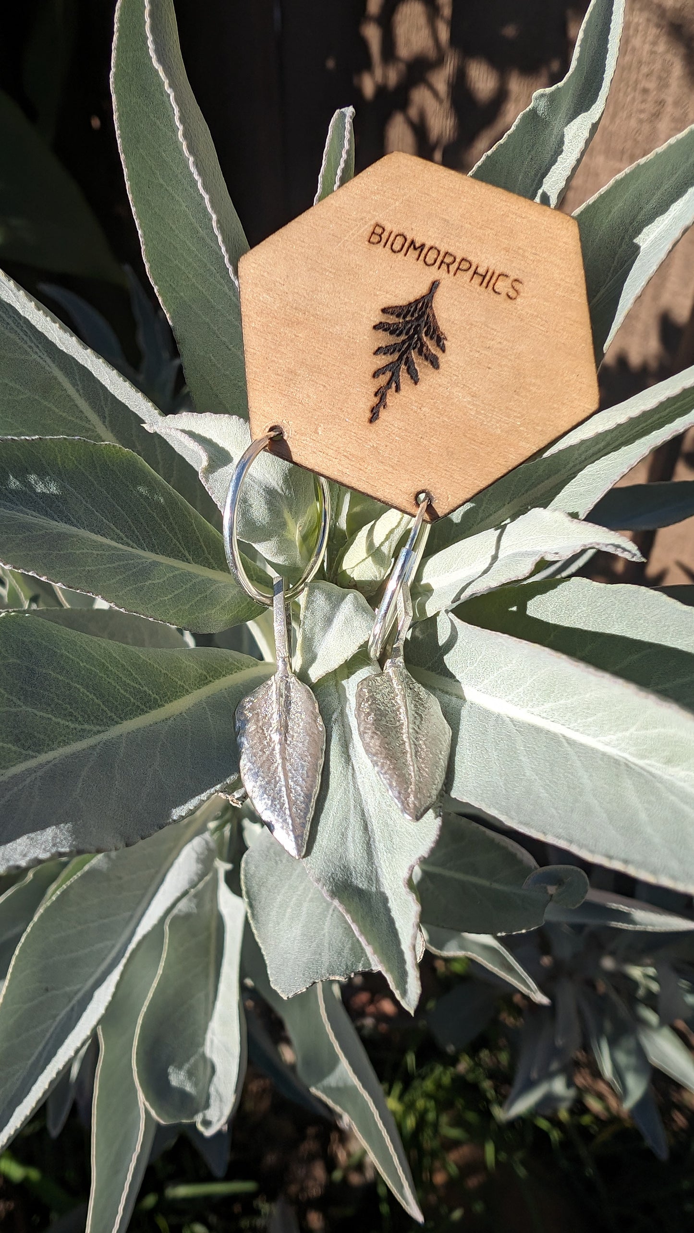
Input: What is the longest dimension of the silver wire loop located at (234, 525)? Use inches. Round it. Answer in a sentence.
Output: It's about 1 in long.
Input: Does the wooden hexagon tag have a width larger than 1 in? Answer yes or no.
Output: yes
